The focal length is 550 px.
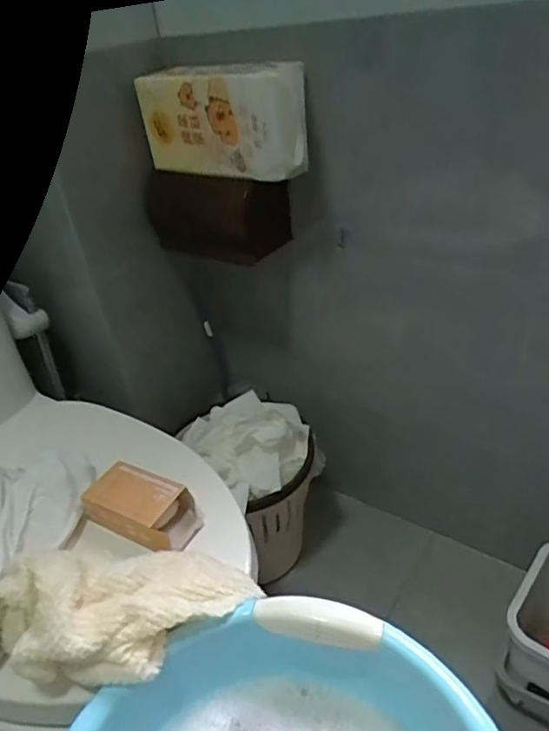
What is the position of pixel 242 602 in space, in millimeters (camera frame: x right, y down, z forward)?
(-29, 217, 508)

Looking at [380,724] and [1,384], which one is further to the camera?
[1,384]

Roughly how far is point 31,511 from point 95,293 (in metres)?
0.403

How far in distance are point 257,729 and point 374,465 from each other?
673mm

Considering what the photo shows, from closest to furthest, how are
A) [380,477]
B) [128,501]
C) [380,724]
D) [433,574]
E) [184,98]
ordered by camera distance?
[380,724] < [128,501] < [184,98] < [433,574] < [380,477]

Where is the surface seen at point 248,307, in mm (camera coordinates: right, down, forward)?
(-47, -102, 979)

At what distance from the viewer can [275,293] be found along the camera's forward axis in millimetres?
942

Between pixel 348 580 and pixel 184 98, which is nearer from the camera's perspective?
pixel 184 98

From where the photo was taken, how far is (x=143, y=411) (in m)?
0.975

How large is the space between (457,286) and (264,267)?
0.992 ft

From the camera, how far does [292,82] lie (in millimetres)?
684

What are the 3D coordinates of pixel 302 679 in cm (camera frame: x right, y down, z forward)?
(2.6, 28.8, 50.9)

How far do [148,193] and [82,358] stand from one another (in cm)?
33.3

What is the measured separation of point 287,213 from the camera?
844 mm

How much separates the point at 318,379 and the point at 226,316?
21.2 centimetres

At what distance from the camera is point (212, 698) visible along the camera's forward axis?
1.639 ft

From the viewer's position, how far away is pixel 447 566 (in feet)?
3.296

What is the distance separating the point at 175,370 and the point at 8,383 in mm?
276

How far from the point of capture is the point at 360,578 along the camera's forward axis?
100.4 centimetres

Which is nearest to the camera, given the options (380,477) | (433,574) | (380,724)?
(380,724)

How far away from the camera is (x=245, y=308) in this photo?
3.222 ft

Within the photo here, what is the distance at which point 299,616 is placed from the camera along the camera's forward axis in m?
0.486

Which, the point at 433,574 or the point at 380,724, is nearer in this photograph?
the point at 380,724
